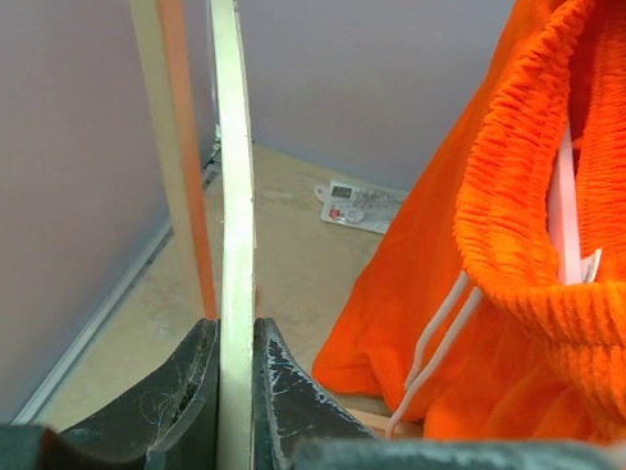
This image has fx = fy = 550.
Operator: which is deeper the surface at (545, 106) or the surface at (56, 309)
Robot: surface at (56, 309)
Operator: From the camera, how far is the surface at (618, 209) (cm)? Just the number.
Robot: 25.2
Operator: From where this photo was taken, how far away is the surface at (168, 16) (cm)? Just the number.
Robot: 19.9
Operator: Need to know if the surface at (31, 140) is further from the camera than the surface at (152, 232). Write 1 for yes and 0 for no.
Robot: 0
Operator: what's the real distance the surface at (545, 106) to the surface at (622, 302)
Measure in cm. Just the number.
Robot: 15.8
